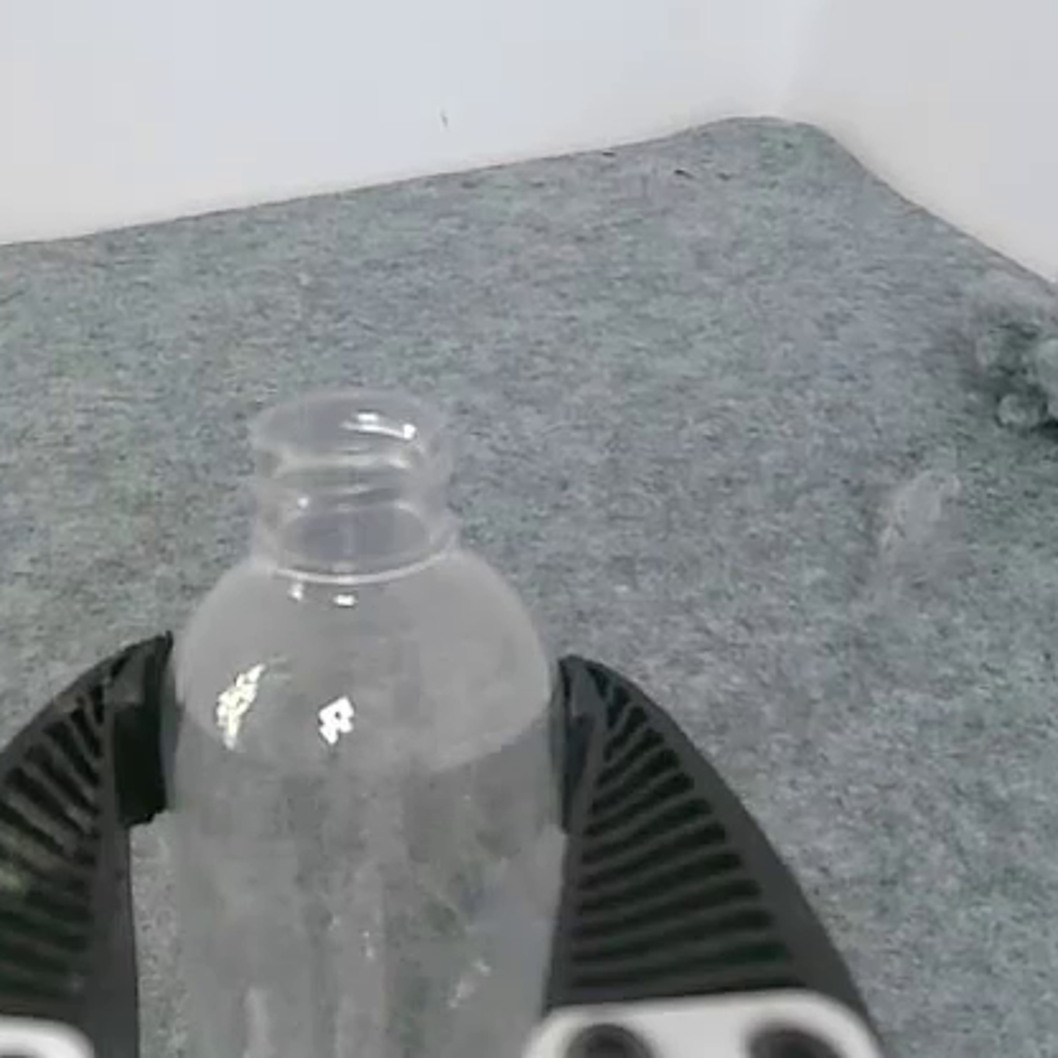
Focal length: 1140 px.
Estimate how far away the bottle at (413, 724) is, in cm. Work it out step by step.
Real span ≈ 4.1 cm
Endpoints: (166, 724), (558, 724)
Span in the image = 558 - 166 = 392 px
Distance from the camera = focal length · real span / span in the image = 1140 · 4.1 / 392 = 11.9 cm
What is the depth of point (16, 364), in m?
0.39
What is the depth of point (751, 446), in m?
0.35
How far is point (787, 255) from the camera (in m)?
0.44
